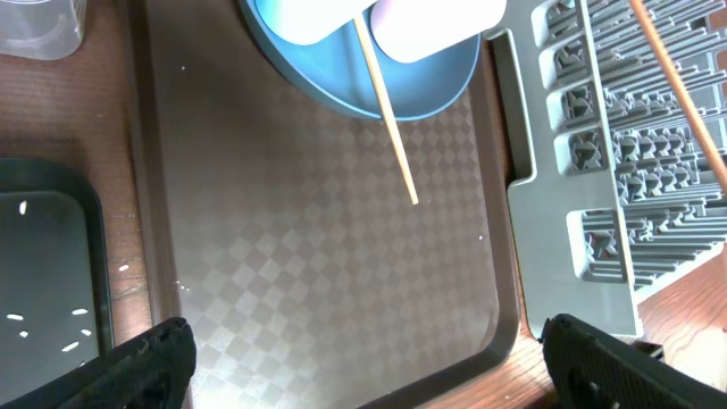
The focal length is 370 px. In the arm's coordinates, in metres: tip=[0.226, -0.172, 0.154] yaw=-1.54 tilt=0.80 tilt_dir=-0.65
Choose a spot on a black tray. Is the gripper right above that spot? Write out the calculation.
Black tray: pixel (53, 278)
Where the gripper would land: (225, 286)
Error right in the picture ≈ -0.085 m
Error up in the picture ≈ 0.007 m
Picture right, in the arm's axes = (cos(yaw), sin(yaw)) = (cos(-1.54), sin(-1.54)) = (0.031, -1.000)
Picture up, in the arm's axes = (-sin(yaw), cos(yaw)) = (1.000, 0.031)
Move = error right × picture right + error up × picture up = -0.085 × (0.031, -1.000) + 0.007 × (1.000, 0.031) = (0.004, 0.085) m
New position = tip + move = (0.226, -0.172) + (0.004, 0.085) = (0.230, -0.087) m
Distance to move = √(0.004² + 0.085²) = 0.085 m
Lined up (within 0.02 m)? 0.085 ≥ 0.02, so no
